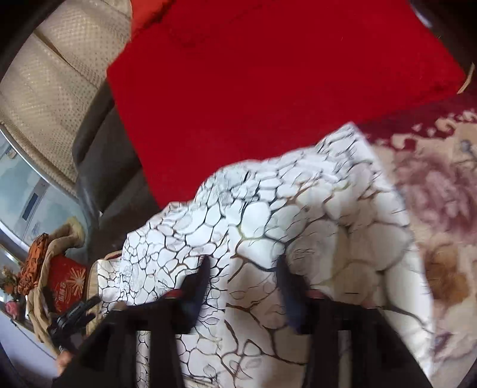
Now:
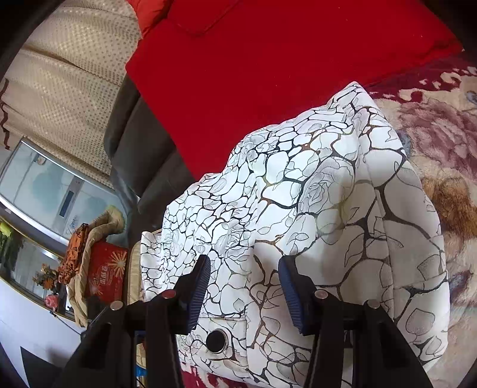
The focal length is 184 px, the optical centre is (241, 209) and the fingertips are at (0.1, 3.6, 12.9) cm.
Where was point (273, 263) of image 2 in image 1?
[249, 334]
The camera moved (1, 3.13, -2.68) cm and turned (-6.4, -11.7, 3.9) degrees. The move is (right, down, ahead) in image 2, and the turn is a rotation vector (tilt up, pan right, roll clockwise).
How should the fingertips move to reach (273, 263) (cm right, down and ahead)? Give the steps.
Match in image 1: (249, 334)
Lens distortion: too large to triangulate
Depth ≈ 14.3 cm
Right of the camera ≈ 2.5 cm
Down from the camera ≈ 4.4 cm
From the fingertips = (right, down, depth) - fingertips = (2.5, 4.4, 14.3) - (0.1, 3.6, 12.9) = (2.4, 0.8, 1.4) cm
Would closing now pinch that exact spot? maybe
